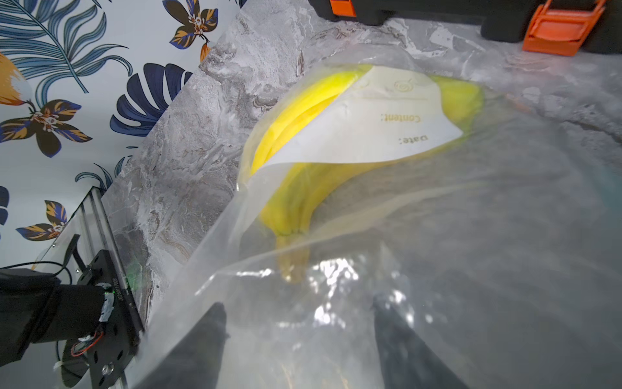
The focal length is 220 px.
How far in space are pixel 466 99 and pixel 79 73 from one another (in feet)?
2.069

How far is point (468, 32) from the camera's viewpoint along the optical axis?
0.234 meters

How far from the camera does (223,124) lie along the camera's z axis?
0.367m

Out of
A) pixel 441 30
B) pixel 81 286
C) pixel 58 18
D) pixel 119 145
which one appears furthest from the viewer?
pixel 119 145

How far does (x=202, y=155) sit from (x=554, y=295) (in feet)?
1.359

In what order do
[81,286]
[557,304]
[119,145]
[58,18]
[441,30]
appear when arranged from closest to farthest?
[557,304]
[441,30]
[81,286]
[58,18]
[119,145]

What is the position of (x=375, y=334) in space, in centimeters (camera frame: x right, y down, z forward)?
(2.4, 4.3, 6.9)

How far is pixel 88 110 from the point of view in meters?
0.441

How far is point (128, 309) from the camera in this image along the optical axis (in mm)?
304

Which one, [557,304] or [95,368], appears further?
[95,368]

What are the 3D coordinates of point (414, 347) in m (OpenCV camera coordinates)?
(0.035, 0.046, 0.068)

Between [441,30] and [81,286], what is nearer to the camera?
[441,30]

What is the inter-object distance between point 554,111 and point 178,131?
0.511 m

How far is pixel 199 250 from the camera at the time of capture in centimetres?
27.7

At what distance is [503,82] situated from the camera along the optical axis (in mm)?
200

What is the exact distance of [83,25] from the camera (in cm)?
39.8

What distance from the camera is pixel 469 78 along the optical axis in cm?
21.5

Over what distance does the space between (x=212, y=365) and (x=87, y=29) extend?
599mm

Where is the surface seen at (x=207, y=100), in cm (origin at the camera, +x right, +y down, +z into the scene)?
(-18.1, -16.2, 42.0)

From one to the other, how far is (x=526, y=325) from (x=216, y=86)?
50.1 centimetres

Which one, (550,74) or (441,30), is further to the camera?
(441,30)

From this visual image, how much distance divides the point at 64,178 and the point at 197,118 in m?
0.319

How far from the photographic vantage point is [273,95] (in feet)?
1.109
